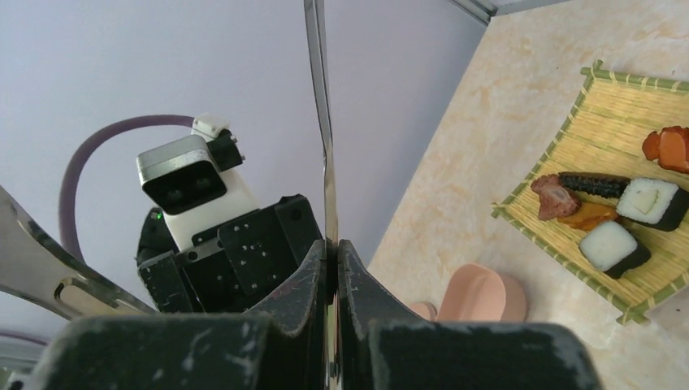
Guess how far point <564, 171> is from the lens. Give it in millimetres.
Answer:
406 mm
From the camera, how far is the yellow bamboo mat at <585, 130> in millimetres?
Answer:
416 mm
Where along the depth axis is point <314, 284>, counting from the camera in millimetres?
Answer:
92 mm
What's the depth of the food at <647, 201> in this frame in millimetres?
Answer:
314 mm
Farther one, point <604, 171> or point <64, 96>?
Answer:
point <64, 96>
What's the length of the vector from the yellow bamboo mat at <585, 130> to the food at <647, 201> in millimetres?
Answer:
133 mm
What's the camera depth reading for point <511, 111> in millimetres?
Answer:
550 mm
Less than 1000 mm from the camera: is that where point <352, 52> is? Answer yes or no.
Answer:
yes
